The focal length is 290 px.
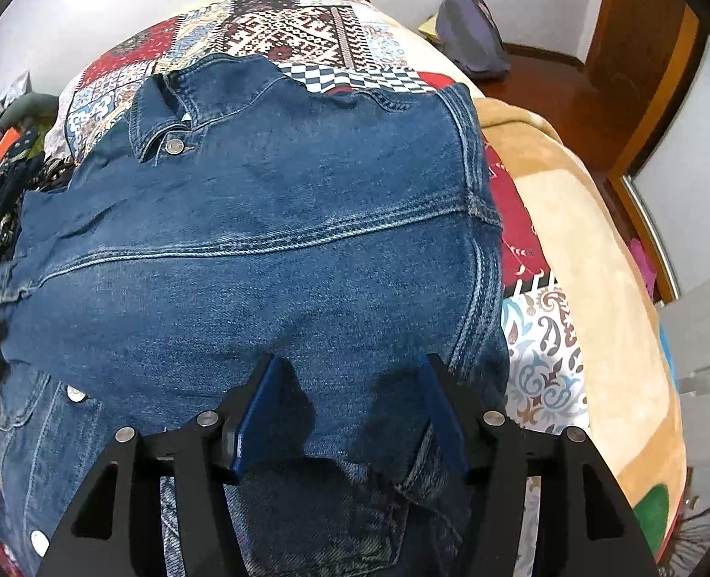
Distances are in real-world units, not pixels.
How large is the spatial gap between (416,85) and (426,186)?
0.649 ft

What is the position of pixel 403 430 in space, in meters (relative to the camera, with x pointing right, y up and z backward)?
(0.019, -0.055, -0.105)

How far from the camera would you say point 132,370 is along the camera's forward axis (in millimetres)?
107

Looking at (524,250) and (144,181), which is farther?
(144,181)

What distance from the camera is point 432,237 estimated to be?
0.13 metres

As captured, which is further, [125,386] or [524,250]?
[524,250]

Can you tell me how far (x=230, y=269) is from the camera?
13.6 cm

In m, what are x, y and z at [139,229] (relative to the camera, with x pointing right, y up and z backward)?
(-0.141, 0.039, -0.153)

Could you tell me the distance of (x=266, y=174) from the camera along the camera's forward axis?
0.17 metres

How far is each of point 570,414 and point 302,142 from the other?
223 mm

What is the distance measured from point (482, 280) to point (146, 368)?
158 millimetres

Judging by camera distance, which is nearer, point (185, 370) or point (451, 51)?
point (185, 370)

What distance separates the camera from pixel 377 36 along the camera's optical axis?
0.30 metres

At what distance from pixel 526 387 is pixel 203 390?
145 mm

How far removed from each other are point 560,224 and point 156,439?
21.1 centimetres

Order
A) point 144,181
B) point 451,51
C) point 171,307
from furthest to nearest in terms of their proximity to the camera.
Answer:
1. point 451,51
2. point 144,181
3. point 171,307

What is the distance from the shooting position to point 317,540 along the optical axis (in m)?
0.08

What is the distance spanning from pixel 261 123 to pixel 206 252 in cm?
11.9

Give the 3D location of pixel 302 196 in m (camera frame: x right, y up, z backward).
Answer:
(-0.028, 0.050, -0.152)

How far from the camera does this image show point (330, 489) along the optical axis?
0.320 ft

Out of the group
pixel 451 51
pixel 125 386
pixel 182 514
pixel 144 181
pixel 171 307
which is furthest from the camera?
pixel 451 51

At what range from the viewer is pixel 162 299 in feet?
0.42

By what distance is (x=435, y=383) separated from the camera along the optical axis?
9.3 cm
